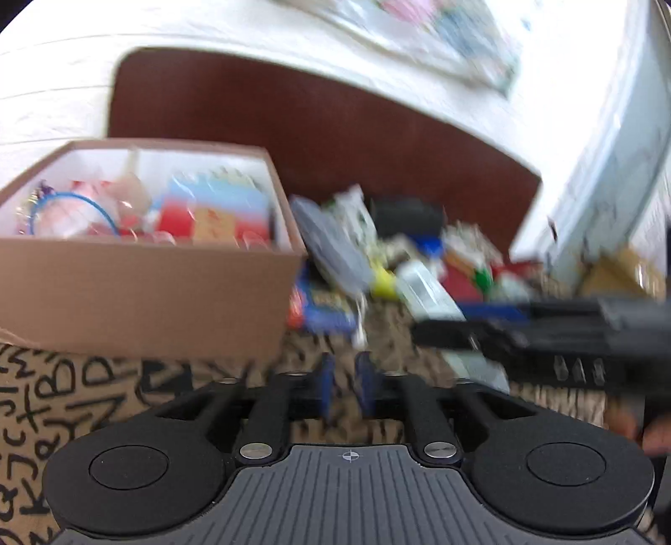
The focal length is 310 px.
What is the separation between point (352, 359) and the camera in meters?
0.305

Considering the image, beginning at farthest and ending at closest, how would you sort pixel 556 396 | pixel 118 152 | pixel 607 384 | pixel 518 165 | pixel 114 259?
pixel 518 165
pixel 556 396
pixel 118 152
pixel 114 259
pixel 607 384

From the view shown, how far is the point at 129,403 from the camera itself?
18.4cm

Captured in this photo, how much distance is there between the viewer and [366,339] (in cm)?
33.8

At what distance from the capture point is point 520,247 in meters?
0.809

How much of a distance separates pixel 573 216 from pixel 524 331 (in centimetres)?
92.9

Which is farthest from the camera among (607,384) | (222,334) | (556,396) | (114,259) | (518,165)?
(518,165)

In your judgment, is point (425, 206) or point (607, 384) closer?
point (607, 384)

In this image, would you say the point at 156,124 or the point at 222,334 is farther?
the point at 156,124

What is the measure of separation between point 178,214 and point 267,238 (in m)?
0.082

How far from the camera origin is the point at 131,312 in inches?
7.32

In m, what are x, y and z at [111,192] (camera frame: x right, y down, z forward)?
(-0.266, -0.104, 0.268)

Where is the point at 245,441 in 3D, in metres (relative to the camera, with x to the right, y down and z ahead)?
(-0.023, 0.036, 0.063)

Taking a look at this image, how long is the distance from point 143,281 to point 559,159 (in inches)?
35.79

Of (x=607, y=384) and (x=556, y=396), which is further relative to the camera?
(x=556, y=396)

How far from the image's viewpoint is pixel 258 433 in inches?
2.60

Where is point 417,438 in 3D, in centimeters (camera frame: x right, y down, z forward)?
(1.6, 3.5, 6.5)

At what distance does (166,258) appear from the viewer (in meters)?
0.172

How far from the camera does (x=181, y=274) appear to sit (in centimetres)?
18.3

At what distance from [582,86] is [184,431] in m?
0.969

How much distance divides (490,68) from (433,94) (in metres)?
0.113

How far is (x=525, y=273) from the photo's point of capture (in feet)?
1.694

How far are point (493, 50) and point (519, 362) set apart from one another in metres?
0.499
